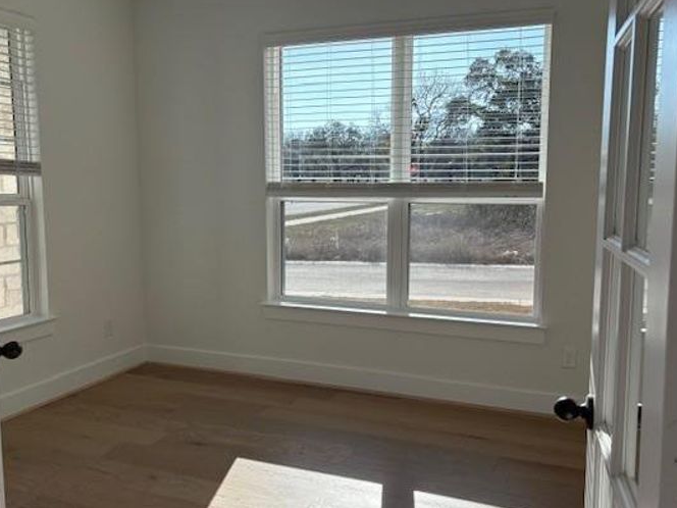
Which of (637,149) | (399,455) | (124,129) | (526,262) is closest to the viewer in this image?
(637,149)

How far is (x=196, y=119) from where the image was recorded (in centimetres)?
399

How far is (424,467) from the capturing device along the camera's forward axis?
2.74 m

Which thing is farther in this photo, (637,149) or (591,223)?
(591,223)

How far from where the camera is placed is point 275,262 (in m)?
3.96

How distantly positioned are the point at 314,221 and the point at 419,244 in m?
0.72

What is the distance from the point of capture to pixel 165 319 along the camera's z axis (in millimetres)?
4305

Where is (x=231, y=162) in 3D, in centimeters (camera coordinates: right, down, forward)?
(-72, -61, 394)

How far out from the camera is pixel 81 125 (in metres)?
3.72

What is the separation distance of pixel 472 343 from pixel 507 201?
86 cm

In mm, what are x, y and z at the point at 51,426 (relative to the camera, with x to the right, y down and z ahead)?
(-1556, 937, 3202)

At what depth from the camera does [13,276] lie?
3.43 meters

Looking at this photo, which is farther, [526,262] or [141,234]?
[141,234]

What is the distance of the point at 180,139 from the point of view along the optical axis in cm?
406

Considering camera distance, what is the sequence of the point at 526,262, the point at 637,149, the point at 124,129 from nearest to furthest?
the point at 637,149 < the point at 526,262 < the point at 124,129

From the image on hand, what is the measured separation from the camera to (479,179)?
11.0 feet

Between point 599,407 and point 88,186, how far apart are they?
3442 mm

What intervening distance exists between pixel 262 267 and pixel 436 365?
1316 millimetres

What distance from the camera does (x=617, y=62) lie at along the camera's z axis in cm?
113

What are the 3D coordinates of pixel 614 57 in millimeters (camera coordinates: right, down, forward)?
(547, -389, 1147)

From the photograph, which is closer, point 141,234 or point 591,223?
point 591,223

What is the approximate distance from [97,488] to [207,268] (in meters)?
1.81

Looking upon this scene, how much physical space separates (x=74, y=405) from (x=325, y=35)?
8.85ft
